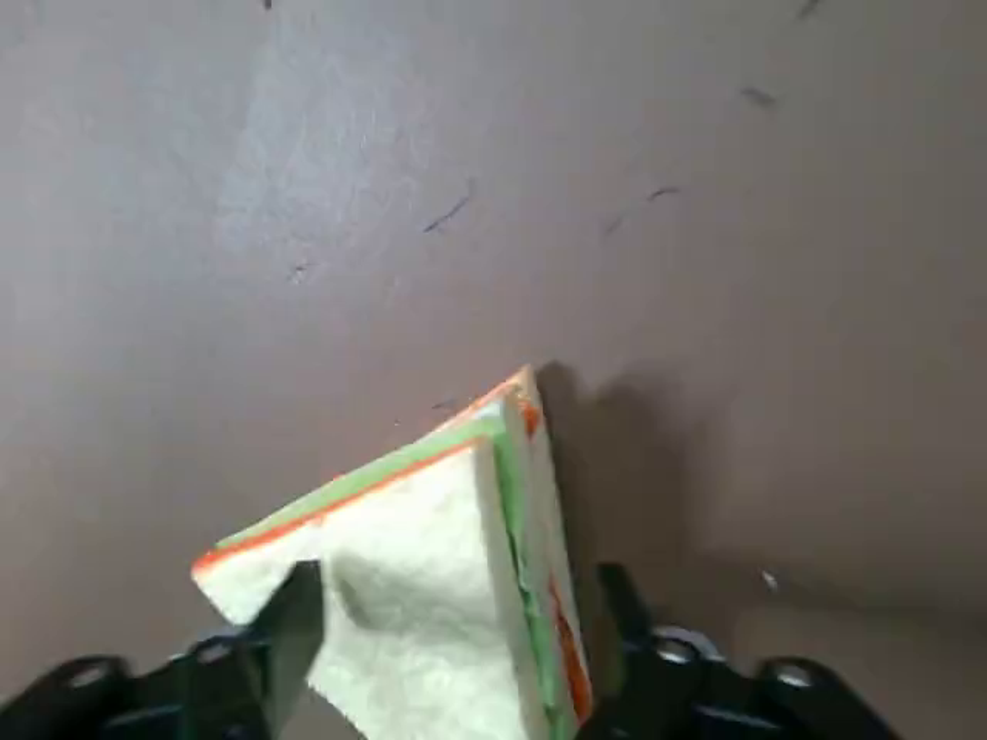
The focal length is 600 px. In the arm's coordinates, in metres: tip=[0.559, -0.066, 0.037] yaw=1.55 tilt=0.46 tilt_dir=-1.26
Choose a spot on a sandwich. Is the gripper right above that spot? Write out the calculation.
Sandwich: pixel (415, 602)
Going straight down, the gripper lands at: (462, 581)
Error right in the image ≈ -0.003 m
Error up in the image ≈ 0.004 m
Image right, in the arm's axes = (cos(yaw), sin(yaw)) = (cos(1.55), sin(1.55)) = (0.021, 1.000)
Image up, in the arm's axes = (-sin(yaw), cos(yaw)) = (-1.000, 0.021)
Move = error right × image right + error up × image up = -0.003 × (0.021, 1.000) + 0.004 × (-1.000, 0.021) = (-0.004, -0.003) m
Target = tip + move = (0.559, -0.066) + (-0.004, -0.003) = (0.555, -0.069) m
Distance to move = √((-0.004)² + (-0.003)²) = 0.005 m
Lined up (within 0.02 m)? 0.005 < 0.02, so yes
